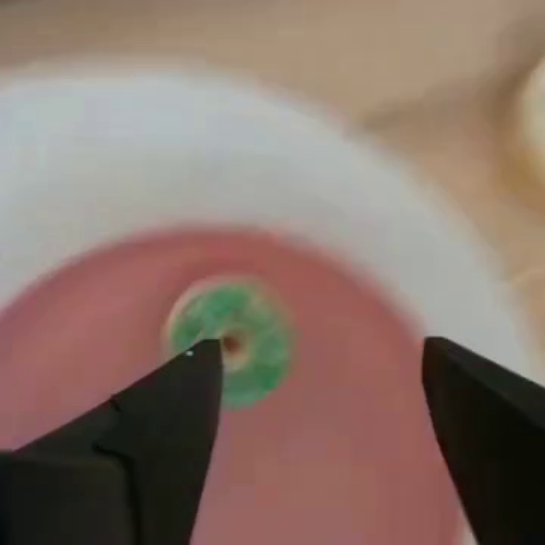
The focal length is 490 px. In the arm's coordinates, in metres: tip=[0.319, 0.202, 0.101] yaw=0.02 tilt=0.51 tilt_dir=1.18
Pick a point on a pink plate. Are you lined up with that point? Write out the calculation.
Pink plate: at (327, 477)
Going straight down, the gripper lands at: (263, 350)
Offset right in the picture ~ 0.029 m
Offset up in the picture ~ -0.053 m
Picture right, in the arm's axes = (cos(yaw), sin(yaw)) = (cos(0.02), sin(0.02)) = (1.000, 0.020)
Picture up, in the arm's axes = (-sin(yaw), cos(yaw)) = (-0.020, 1.000)
Move = offset right * picture right + offset up * picture up = 0.029 * (1.000, 0.020) + (-0.053) * (-0.020, 1.000) = (0.030, -0.052) m
Target = tip + move = (0.319, 0.202) + (0.030, -0.052) = (0.349, 0.150) m
Length of the move = sqrt(0.030**2 + (-0.052)**2) = 0.060 m
Lined up (within 0.02 m)? 0.060 >= 0.02, so no
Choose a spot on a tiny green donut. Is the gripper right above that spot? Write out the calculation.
Tiny green donut: at (226, 311)
Going straight down, the gripper lands at: (263, 350)
Offset right in the picture ~ -0.015 m
Offset up in the picture ~ 0.015 m
Picture right, in the arm's axes = (cos(yaw), sin(yaw)) = (cos(0.02), sin(0.02)) = (1.000, 0.020)
Picture up, in the arm's axes = (-sin(yaw), cos(yaw)) = (-0.020, 1.000)
Move = offset right * picture right + offset up * picture up = -0.015 * (1.000, 0.020) + 0.015 * (-0.020, 1.000) = (-0.015, 0.015) m
Target = tip + move = (0.319, 0.202) + (-0.015, 0.015) = (0.304, 0.217) m
Length of the move = sqrt((-0.015)**2 + 0.015**2) = 0.021 m
Lined up (within 0.02 m)? 0.021 >= 0.02, so no
